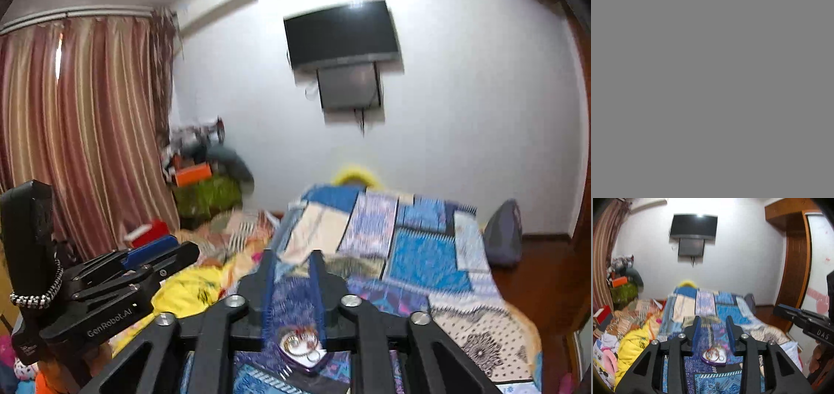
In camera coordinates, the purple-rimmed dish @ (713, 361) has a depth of 10.6 inches.
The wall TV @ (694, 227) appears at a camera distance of 44.3 inches.
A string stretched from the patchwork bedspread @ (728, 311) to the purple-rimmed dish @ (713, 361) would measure 21.1 inches.
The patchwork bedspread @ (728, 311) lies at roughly 30.7 inches from the camera.
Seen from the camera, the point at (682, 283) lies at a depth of 58.6 inches.
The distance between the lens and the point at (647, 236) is 41.2 inches.
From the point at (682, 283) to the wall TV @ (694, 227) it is 37.6 inches.
